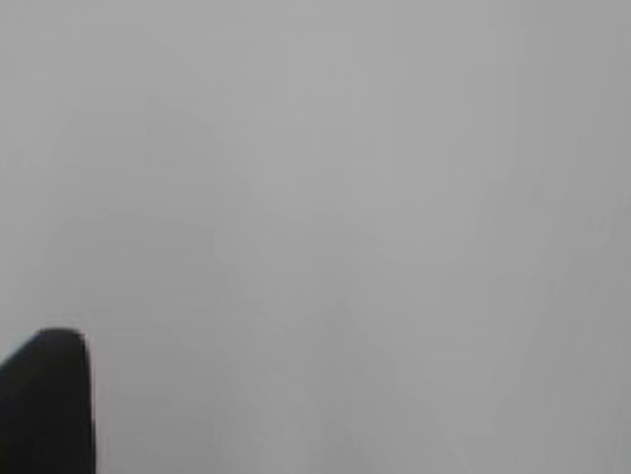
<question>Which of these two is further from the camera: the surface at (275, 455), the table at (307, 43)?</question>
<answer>The farther one is the table at (307, 43).</answer>
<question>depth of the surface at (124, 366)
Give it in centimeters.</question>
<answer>37.4 cm.</answer>
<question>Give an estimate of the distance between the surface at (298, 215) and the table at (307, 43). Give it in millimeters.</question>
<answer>97 mm or so.</answer>
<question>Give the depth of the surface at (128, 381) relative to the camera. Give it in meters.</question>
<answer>0.371 m, roughly.</answer>
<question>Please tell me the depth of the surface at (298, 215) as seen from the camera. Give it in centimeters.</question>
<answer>About 41.0 cm from the camera.</answer>
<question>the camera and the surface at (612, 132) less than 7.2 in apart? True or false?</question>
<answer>false</answer>
